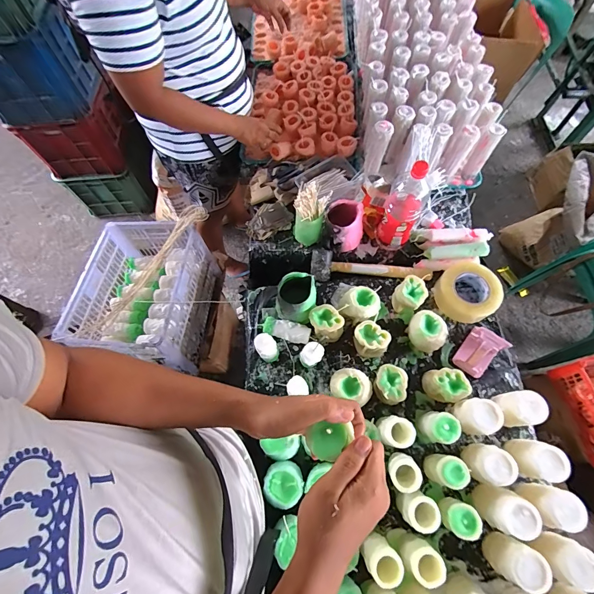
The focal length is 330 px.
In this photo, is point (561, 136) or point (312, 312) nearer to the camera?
point (312, 312)

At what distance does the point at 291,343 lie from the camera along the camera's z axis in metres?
0.757

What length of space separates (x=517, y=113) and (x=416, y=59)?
154.5 cm

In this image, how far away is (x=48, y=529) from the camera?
219mm

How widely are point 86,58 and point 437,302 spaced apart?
97.5cm

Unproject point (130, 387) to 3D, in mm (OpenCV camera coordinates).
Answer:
(-192, 104, 385)

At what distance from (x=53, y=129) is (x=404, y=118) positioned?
1224mm

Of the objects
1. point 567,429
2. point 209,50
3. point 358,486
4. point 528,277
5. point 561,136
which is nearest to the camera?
point 358,486

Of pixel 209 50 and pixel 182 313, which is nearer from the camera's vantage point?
pixel 209 50

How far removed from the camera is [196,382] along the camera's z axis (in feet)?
1.331

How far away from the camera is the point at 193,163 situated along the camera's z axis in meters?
0.926

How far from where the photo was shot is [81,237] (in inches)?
65.11

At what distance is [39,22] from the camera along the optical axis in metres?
1.010

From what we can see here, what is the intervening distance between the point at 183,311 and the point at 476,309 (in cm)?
73.3

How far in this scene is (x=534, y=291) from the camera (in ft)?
4.888

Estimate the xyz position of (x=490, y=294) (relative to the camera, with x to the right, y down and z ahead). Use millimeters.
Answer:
(427, -5, 738)

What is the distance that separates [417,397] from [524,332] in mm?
1034

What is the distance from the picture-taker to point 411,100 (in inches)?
35.71

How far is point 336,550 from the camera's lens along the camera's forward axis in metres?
0.311

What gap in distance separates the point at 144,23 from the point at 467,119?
2.416 ft

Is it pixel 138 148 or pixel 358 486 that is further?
pixel 138 148

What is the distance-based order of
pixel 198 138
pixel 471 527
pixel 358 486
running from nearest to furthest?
pixel 358 486, pixel 471 527, pixel 198 138

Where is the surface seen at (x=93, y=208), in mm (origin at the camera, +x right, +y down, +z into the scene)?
(-963, -420, 1586)
